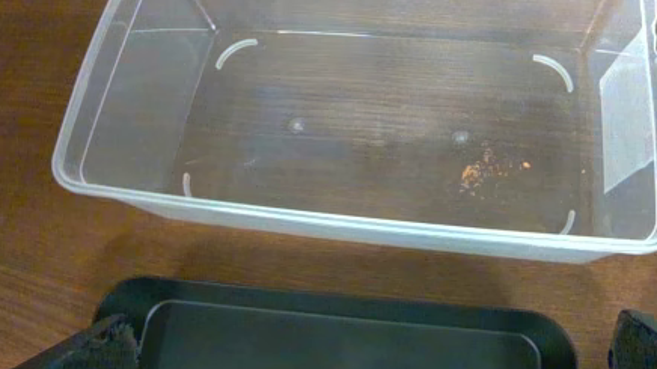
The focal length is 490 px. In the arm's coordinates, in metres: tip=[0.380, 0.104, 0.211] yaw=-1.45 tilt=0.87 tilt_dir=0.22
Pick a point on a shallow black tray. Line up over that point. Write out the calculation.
Shallow black tray: pixel (267, 362)
Where the gripper would land: (418, 364)
Error right in the picture ≈ -0.094 m
Error up in the picture ≈ 0.000 m
Picture right, in the arm's axes = (cos(yaw), sin(yaw)) = (cos(-1.45), sin(-1.45)) = (0.121, -0.993)
Picture up, in the arm's axes = (-sin(yaw), cos(yaw)) = (0.993, 0.121)
Move = error right × picture right + error up × picture up = -0.094 × (0.121, -0.993) + 0.000 × (0.993, 0.121) = (-0.011, 0.093) m
New position = tip + move = (0.380, 0.104) + (-0.011, 0.093) = (0.369, 0.197) m
Distance to move = √((-0.011)² + 0.093²) = 0.094 m
Lined up already (within 0.02 m)? 0.094 ≥ 0.02, so no
